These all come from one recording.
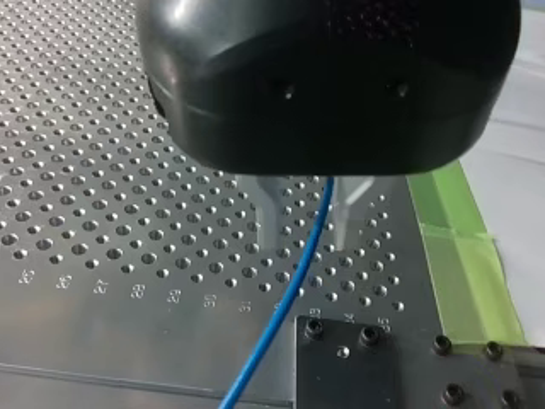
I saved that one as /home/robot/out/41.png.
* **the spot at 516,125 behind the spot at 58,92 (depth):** 8.9 cm
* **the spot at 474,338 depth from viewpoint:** 29.6 cm
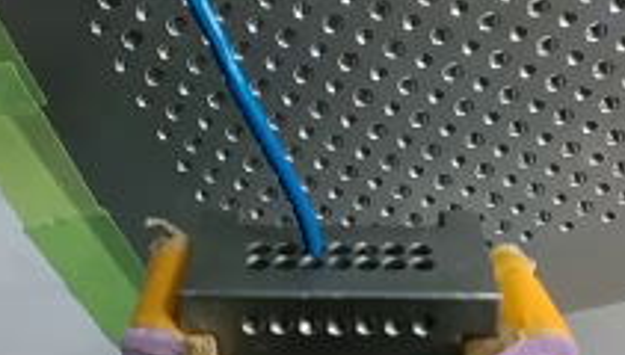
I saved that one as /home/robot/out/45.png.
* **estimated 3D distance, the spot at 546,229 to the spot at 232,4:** 19.6 cm
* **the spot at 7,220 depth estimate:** 43.8 cm
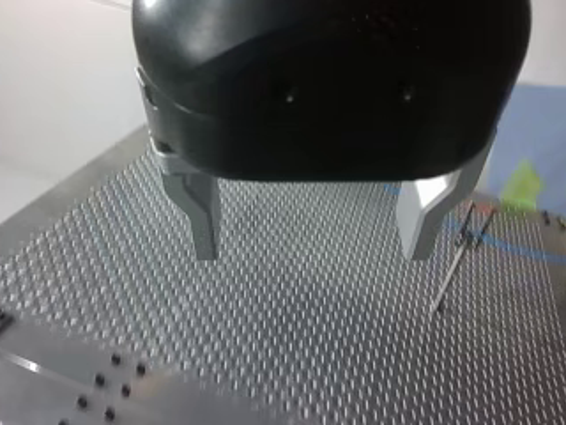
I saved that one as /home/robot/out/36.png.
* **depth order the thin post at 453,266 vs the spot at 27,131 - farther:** The spot at 27,131
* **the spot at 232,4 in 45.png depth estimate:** 35.5 cm
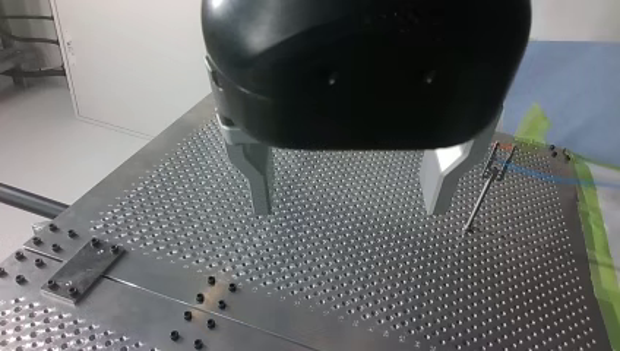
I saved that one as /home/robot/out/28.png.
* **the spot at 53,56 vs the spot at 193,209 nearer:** The spot at 193,209
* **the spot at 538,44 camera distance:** 134.7 cm
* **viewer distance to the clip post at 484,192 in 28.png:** 69.1 cm
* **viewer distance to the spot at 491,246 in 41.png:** 36.0 cm
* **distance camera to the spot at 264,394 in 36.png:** 57.1 cm
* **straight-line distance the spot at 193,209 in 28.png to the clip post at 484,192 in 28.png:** 45.4 cm
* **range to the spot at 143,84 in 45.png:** 38.1 cm
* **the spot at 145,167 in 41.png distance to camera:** 36.7 cm
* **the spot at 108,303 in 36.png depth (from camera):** 63.7 cm
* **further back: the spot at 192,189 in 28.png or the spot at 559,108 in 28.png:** The spot at 559,108 in 28.png
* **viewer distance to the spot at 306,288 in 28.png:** 60.3 cm
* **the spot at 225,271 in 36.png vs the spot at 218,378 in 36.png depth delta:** 15.0 cm
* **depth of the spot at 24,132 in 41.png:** 37.6 cm
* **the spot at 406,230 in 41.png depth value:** 35.8 cm
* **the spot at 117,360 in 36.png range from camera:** 57.0 cm
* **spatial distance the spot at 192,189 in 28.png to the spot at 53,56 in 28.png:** 186.5 cm
